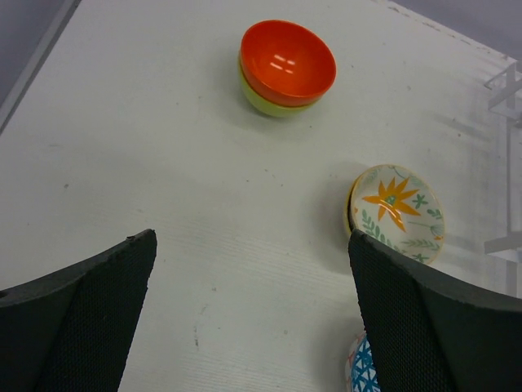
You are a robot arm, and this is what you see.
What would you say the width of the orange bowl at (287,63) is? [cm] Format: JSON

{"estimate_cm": 11.1}

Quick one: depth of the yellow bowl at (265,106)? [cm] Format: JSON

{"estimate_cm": 36.7}

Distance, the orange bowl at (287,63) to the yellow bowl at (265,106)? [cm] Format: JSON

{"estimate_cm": 7.1}

